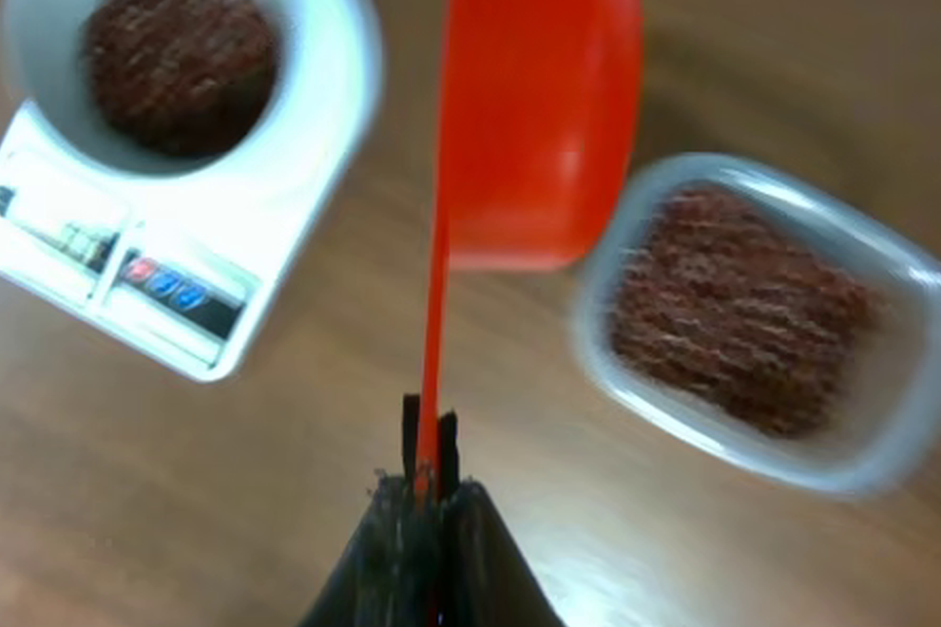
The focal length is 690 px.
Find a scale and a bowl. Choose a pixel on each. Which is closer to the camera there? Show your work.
Scale: at (146, 239), depth ≈ 35.1 cm
Bowl: at (910, 366), depth ≈ 30.7 cm
Comparison: 30.7 < 35.1
Answer: bowl
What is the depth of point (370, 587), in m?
0.063
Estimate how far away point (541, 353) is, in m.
0.375
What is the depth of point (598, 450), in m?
0.378
